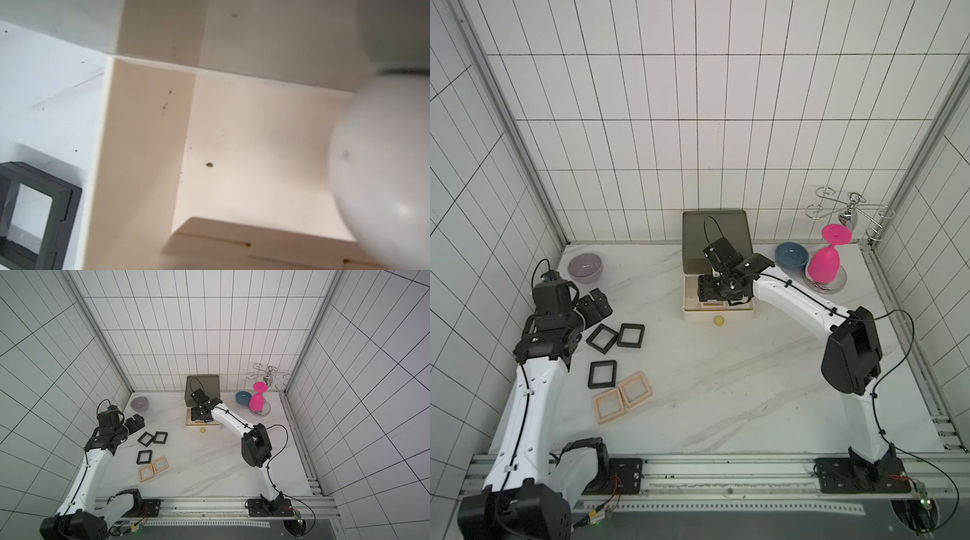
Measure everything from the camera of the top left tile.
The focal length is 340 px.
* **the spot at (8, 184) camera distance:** 32.2 centimeters
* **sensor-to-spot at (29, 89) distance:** 32.8 centimeters
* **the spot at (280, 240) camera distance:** 9.3 centimeters
